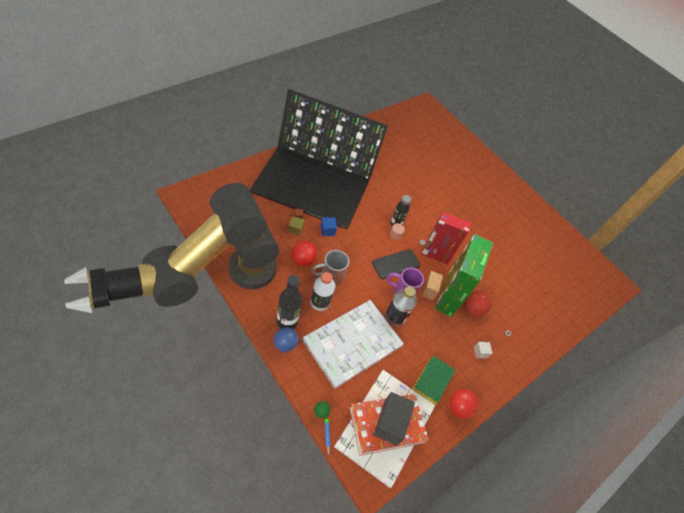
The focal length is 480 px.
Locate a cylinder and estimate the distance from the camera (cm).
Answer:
(397,231), 158.1 cm

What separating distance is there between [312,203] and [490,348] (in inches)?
28.57

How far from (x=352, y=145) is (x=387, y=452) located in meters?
0.986

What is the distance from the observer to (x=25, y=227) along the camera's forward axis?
7.990ft

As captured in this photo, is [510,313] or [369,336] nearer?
[369,336]

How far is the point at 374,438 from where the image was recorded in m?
1.192

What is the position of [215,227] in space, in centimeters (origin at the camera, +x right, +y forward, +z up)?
(-30.6, 116.5, 6.9)

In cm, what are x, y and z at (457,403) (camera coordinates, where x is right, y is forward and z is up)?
(30.4, 126.0, -38.5)

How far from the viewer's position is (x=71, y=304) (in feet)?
3.596

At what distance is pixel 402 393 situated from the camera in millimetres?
1297

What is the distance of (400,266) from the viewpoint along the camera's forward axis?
153.7cm

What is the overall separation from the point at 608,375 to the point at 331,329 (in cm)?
108.0

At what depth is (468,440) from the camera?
7.229ft

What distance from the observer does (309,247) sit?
144.2cm

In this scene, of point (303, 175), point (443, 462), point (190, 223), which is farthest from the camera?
point (443, 462)

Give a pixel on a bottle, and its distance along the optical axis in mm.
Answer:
(401, 306), 1336 mm

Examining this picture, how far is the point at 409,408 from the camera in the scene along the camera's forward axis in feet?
3.865

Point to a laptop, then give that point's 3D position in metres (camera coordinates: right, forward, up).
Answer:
(321, 159), at (-0.075, 1.721, 0.348)

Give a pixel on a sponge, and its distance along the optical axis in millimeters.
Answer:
[433, 380], 1317 millimeters

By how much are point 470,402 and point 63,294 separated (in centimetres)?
195.1

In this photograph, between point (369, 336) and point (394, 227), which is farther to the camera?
point (394, 227)
